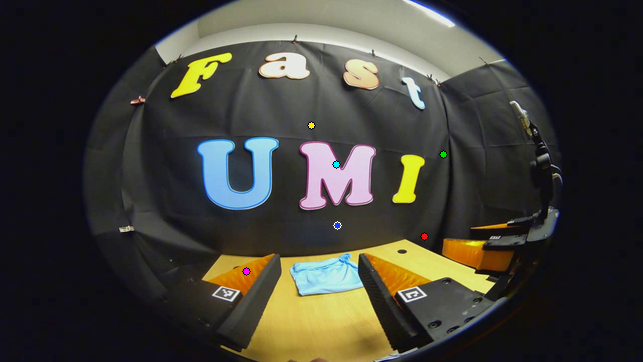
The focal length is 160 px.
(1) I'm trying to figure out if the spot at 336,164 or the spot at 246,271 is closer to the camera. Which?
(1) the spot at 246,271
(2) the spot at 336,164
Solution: (1) the spot at 246,271
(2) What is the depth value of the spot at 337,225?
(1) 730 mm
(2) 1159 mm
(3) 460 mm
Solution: (1) 730 mm
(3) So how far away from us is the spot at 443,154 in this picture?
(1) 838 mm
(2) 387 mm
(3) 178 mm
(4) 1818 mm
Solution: (1) 838 mm
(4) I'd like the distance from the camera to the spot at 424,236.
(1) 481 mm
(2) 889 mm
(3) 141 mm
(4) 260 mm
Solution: (2) 889 mm
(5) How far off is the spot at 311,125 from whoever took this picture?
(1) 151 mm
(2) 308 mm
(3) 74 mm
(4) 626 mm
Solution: (4) 626 mm
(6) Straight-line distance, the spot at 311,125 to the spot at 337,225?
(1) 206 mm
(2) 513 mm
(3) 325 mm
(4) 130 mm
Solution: (2) 513 mm
